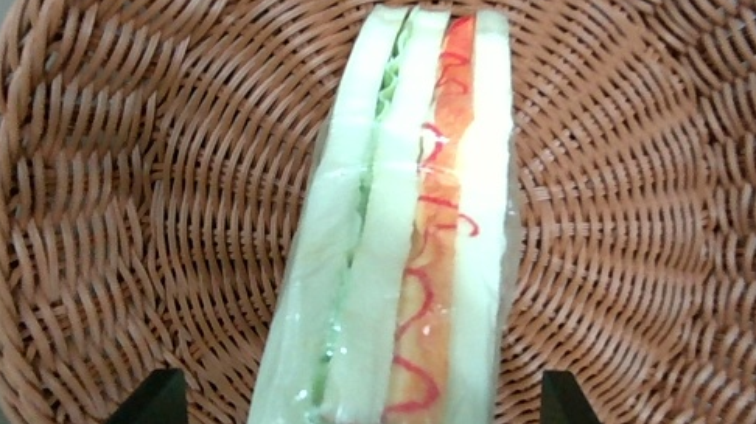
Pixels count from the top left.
Question for the scene: gripper goes 1 inch ahead in its facing direction — is the basket near (721, 115) still beyond it?
Answer: yes
Up-down offset from the TCP line to the basket near (721, 115), per the wrist camera? Reply in plain English.
Answer: Should be 2.7 inches up.
How far do I need to slide sideways to line up with the sandwich near (395, 274)? Reply in plain English.
Answer: Close to 0.3 inches to the right.
How far is the basket near (721, 115) displaced sideways from the gripper fingers? Reply in plain English.
Answer: Roughly 4.9 inches to the right for the basket near (721, 115).
From the camera, how far is the sandwich near (395, 274)? Reply in plain English.
Answer: Maybe 5.4 inches.
